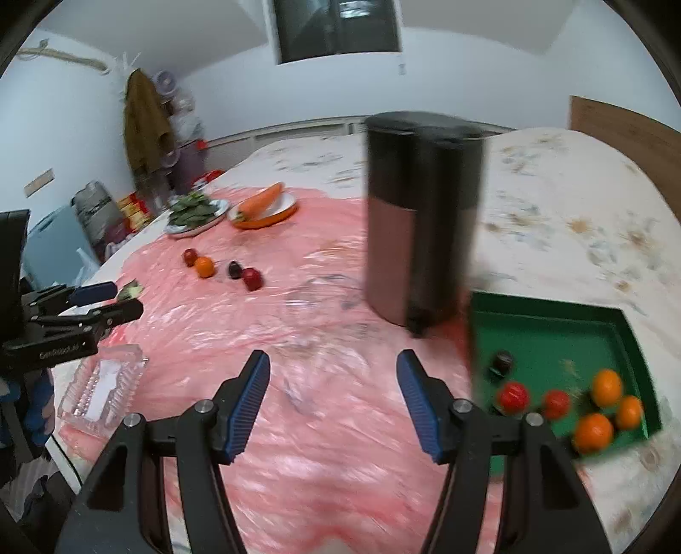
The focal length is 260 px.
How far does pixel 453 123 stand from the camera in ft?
0.611

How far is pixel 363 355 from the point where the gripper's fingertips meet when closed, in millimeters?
154

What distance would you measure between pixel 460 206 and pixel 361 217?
1.174 ft

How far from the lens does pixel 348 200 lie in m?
0.572

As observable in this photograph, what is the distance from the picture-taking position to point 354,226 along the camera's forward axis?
1.580ft

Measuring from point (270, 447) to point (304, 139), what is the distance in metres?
1.478

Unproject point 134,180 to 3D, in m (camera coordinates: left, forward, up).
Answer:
(1.559, 1.489, 0.829)

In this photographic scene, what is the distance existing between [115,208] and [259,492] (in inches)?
72.50

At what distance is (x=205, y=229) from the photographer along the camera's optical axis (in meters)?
0.565

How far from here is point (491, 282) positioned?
338mm

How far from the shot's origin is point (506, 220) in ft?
1.524

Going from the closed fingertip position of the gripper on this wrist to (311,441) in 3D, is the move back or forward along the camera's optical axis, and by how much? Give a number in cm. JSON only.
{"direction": "forward", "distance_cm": 6.6}

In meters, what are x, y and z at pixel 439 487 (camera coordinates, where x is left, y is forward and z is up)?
(-0.084, 0.150, -0.160)

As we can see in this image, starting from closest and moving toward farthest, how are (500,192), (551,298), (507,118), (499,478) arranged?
(499,478), (551,298), (500,192), (507,118)

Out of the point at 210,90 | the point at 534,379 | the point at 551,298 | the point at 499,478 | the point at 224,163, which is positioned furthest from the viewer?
the point at 224,163

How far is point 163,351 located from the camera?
0.975 ft

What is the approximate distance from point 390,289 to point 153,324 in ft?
1.165

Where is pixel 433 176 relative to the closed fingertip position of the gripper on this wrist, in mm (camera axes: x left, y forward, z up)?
(-63, 22, 107)

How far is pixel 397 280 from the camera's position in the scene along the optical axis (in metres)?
0.286

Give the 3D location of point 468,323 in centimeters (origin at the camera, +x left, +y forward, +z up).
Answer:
(-15.8, 27.5, -4.4)

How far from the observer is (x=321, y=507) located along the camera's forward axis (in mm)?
148

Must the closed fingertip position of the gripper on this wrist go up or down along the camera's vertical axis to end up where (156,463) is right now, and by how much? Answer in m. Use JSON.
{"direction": "down", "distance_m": 0.020}

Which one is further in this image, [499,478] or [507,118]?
[507,118]

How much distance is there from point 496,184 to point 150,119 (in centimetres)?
205.3

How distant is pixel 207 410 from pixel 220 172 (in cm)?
230.0

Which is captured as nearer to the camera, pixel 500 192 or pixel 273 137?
pixel 500 192

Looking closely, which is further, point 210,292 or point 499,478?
point 210,292
